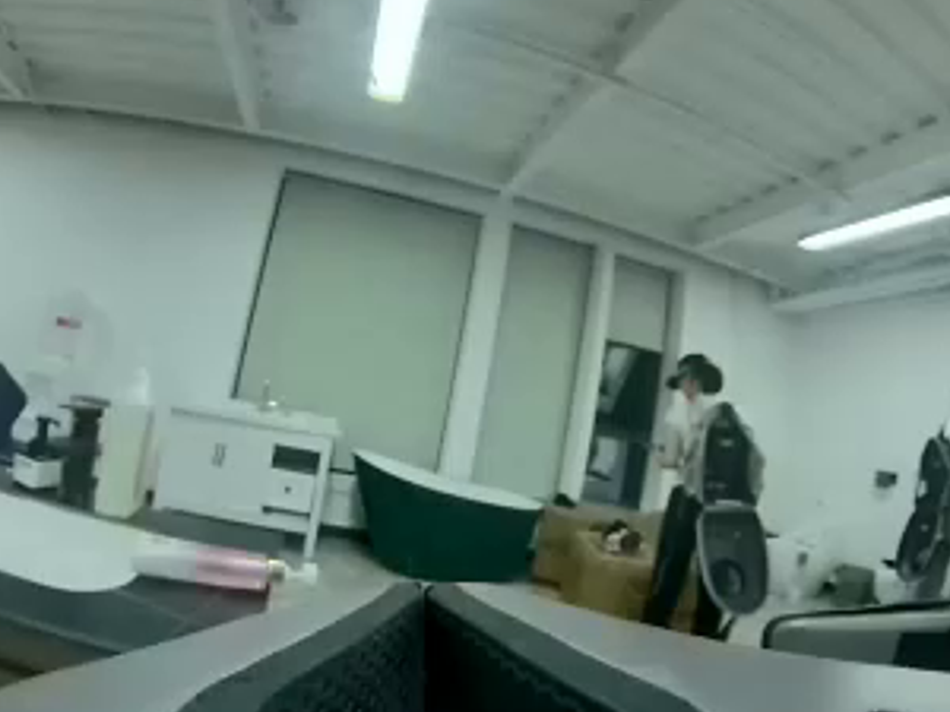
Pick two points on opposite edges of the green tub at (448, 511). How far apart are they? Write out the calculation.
True size ≈ 114.0 cm
Opposite edges: (361, 506), (531, 556)
Apparent size = √((531 - 361)² + (556 - 506)²) = 177 px
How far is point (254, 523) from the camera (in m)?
2.711
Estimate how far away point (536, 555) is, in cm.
293.6
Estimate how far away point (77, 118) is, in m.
3.120
